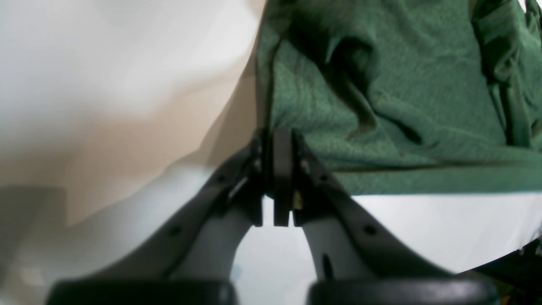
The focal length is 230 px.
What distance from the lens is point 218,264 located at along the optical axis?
75 mm

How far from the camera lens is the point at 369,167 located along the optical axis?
18.1 cm

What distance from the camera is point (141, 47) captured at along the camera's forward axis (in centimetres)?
12.6

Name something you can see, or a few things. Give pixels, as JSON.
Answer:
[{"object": "t-shirt", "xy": [402, 105]}]

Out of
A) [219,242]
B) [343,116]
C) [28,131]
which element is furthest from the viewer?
[343,116]

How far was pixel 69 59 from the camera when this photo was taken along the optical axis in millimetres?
115

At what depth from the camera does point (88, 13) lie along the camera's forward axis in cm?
11.7

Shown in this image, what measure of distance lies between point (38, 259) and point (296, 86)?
16.8 cm

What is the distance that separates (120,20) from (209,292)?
146 mm

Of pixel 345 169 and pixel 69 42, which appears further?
pixel 345 169

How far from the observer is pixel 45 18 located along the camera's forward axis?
4.35 inches

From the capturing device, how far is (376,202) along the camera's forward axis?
0.198m

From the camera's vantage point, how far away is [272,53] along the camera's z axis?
14.6 cm

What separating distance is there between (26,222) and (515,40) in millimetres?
423

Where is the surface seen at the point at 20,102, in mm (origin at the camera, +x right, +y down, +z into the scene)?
(-123, -25, 109)

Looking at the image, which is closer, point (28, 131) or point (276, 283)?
point (28, 131)

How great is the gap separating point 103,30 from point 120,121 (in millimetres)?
48

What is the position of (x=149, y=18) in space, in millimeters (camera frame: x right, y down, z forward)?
(-70, -76, 127)
